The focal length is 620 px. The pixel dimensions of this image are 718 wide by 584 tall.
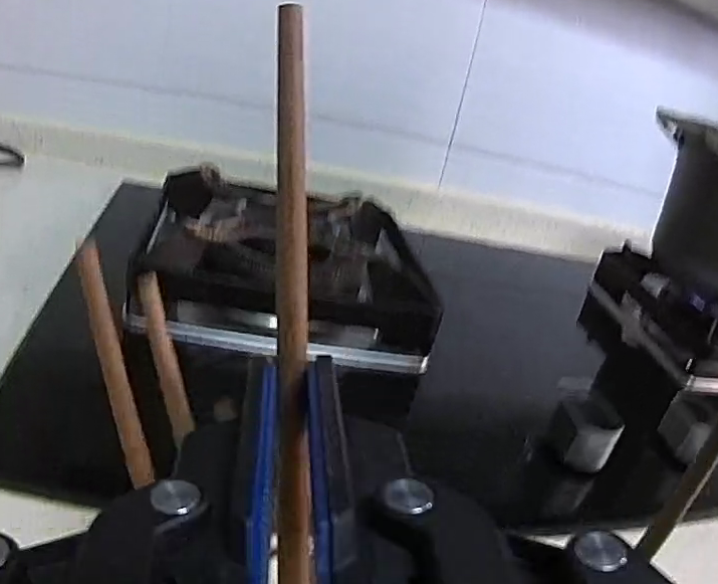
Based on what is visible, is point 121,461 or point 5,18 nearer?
point 121,461

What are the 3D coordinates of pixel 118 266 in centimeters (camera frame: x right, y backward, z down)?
(-18.6, -45.6, -1.7)

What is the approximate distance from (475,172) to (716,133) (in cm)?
35.7

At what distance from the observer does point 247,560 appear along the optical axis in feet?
0.25

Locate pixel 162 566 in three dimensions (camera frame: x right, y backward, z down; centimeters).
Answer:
(-2.5, -7.3, 3.7)

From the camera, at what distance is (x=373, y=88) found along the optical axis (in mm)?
721

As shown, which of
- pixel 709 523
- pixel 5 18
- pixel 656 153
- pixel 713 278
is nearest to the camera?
pixel 709 523

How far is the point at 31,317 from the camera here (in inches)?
14.74

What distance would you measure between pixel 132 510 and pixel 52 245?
0.46 metres

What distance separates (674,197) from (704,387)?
191mm

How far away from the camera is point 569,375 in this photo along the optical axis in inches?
19.01

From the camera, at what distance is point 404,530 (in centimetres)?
7.9

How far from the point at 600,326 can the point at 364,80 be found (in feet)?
1.29

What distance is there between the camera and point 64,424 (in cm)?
29.3

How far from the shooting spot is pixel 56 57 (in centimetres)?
63.5

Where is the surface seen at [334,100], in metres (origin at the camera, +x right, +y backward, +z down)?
(-0.027, -0.719, -0.229)

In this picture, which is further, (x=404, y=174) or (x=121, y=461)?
(x=404, y=174)

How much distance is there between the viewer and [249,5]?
65.1 centimetres

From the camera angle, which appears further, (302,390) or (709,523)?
(709,523)

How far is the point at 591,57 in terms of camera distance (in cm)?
74.8

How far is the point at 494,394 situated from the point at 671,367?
0.707 feet

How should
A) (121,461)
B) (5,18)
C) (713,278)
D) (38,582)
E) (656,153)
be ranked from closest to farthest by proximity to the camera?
(38,582), (121,461), (713,278), (5,18), (656,153)

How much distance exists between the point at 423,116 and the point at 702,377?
17.74 inches
